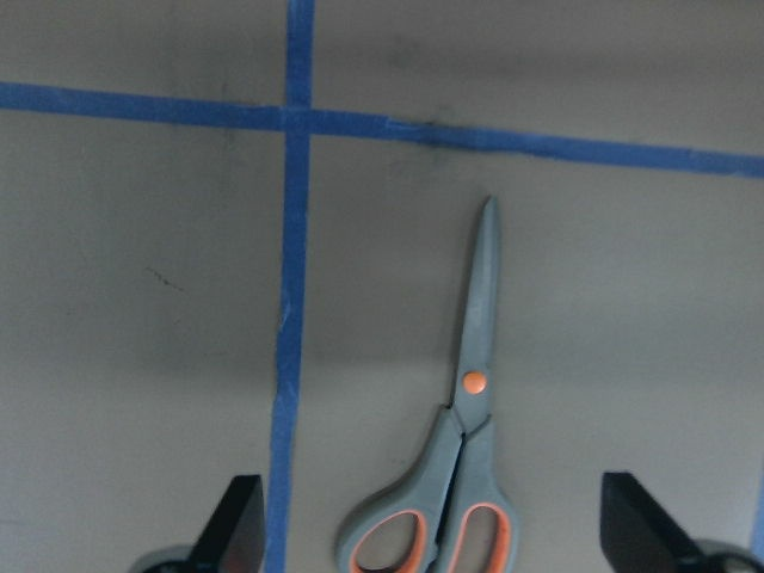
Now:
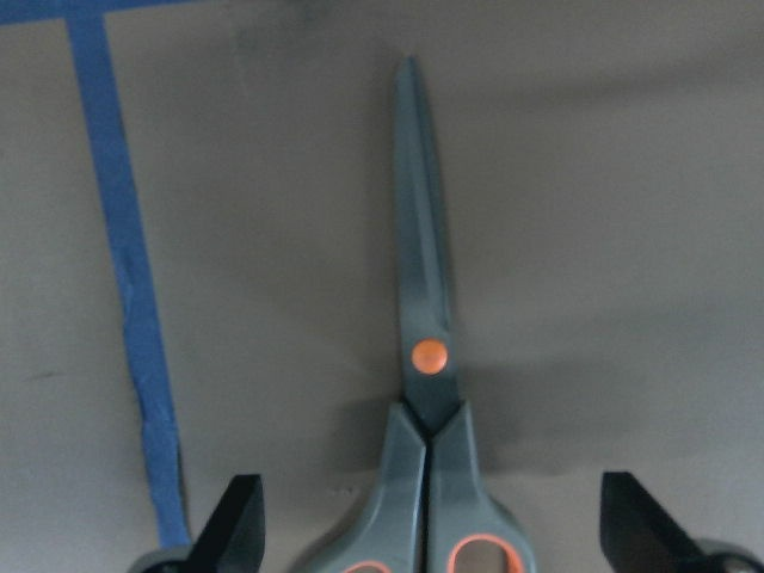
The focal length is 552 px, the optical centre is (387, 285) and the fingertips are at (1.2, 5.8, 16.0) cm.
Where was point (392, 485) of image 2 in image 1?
[434, 463]
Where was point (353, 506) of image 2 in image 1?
[404, 473]
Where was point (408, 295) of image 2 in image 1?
[467, 341]
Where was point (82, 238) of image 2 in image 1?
[267, 268]
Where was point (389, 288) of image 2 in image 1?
[455, 334]
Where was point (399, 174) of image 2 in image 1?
[476, 267]
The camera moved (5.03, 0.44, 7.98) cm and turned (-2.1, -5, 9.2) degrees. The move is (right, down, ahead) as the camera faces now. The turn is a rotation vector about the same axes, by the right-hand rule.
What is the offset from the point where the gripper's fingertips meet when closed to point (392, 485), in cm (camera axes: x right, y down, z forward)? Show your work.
Match in image 1: (434, 463)
Lens distortion: small
Corrected for the turn = (434, 463) rotated by (2.1, 5, -9.2) degrees = (509, 430)
Shift in x = 509 - 392 = 117 px
Pixels from centre = 509 - 387 = 122 px
Depth = (focal length · move right - pixels from centre · move ahead) / shift = (552 · 5.03 - 122 · 7.98) / 117 = (2776.56 - 973.56) / 117 = 1803 / 117 = 15.4 cm
Right of the camera = (x - centre x) · depth / focal length = (392 - 387) · 15.4 / 552 = 0.1 cm
Down from the camera = (y - centre y) · depth / focal length = (485 - 285) · 15.4 / 552 = 5.6 cm
From the fingertips = (right, down, depth) - fingertips = (0.1, 5.6, 15.4) - (1.2, 5.8, 16.0) = (-1.1, -0.2, -0.6) cm
Between the fingers? yes
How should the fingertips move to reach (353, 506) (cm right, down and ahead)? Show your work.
Match in image 1: (404, 473)
Lens distortion: small
Corrected for the turn = (404, 473) rotated by (2.1, 5, -9.2) degrees = (480, 443)
Shift in x = 480 - 353 = 127 px
Pixels from centre = 480 - 387 = 93 px
Depth = (focal length · move right - pixels from centre · move ahead) / shift = (552 · 5.03 - 93 · 7.98) / 127 = (2776.56 - 742.14) / 127 = 2034.42 / 127 = 16.0 cm
Right of the camera = (x - centre x) · depth / focal length = (353 - 387) · 16.0 / 552 = -1.0 cm
Down from the camera = (y - centre y) · depth / focal length = (506 - 285) · 16.0 / 552 = 6.4 cm
From the fingertips = (right, down, depth) - fingertips = (-1.0, 6.4, 16.0) - (1.2, 5.8, 16.0) = (-2.2, 0.6, 0.0) cm
Between the fingers? maybe
